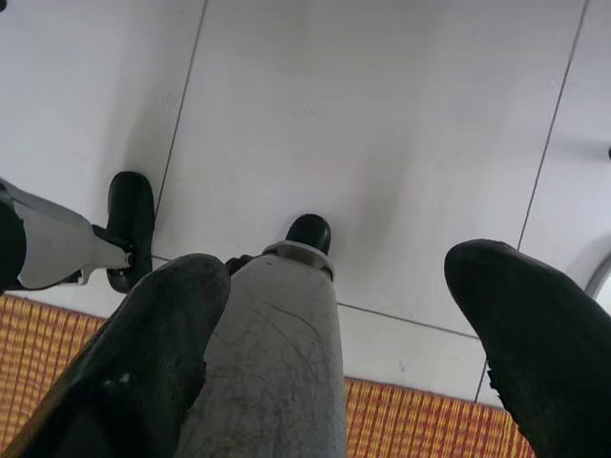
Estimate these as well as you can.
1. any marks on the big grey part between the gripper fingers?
Yes, it's covered in scratches and scuffs.
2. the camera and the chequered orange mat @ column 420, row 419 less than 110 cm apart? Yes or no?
Yes
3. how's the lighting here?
Dim and soft, with faint shadows.
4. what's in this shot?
A wrist-camera view looking down at a pale tiled floor, with dark gripper fingers in the foreground, scuffed grey parts with black rounded ends, and an orange woven-looking surface along the bottom.
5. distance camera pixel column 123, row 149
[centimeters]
58.7
